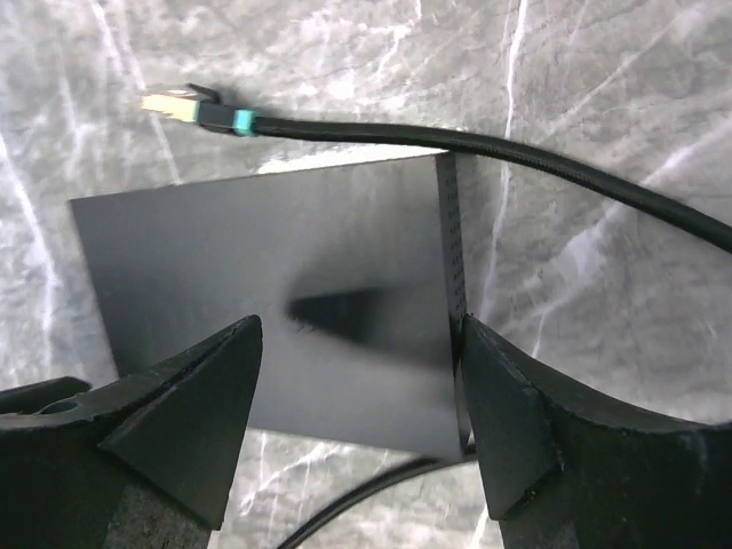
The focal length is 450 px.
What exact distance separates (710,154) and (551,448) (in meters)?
0.099

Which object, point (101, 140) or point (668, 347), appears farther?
point (101, 140)

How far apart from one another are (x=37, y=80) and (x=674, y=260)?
0.886 ft

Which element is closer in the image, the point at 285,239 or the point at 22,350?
the point at 285,239

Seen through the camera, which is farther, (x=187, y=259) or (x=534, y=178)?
(x=187, y=259)

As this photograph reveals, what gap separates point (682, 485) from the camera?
46mm

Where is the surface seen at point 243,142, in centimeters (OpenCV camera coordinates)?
(-5.1, -5.0, 17.4)

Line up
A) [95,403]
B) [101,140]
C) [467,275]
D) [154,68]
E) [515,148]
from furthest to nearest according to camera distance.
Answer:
[101,140]
[154,68]
[467,275]
[515,148]
[95,403]

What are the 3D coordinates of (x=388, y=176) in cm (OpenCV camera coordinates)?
(0.4, -2.7, 12.8)

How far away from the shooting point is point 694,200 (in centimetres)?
12.4

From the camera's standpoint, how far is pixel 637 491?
5.3 cm

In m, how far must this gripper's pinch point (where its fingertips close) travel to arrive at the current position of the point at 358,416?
0.033

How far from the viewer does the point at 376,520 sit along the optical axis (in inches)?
8.00

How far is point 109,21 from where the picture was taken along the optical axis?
0.182m

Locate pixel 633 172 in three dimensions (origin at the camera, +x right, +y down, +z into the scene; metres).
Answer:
(0.074, -0.028, 0.127)

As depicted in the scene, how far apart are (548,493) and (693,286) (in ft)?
0.301

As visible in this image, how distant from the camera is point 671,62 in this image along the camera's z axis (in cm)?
11.7

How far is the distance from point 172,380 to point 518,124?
0.116 m

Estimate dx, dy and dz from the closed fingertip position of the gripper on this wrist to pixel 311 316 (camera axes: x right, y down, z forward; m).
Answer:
(-0.016, -0.004, 0.003)

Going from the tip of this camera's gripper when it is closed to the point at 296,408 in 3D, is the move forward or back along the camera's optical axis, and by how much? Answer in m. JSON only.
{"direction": "forward", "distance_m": 0.018}

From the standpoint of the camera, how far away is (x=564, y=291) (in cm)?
14.4

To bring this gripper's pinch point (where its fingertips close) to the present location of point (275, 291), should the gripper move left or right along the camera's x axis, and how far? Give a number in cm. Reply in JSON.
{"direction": "left", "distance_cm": 2.9}

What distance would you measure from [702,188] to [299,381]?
13.9 cm

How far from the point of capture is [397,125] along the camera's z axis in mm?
148

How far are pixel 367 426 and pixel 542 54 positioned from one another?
0.130 meters

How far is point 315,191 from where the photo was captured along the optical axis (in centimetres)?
13.8

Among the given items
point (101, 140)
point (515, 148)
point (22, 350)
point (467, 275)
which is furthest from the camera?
point (22, 350)
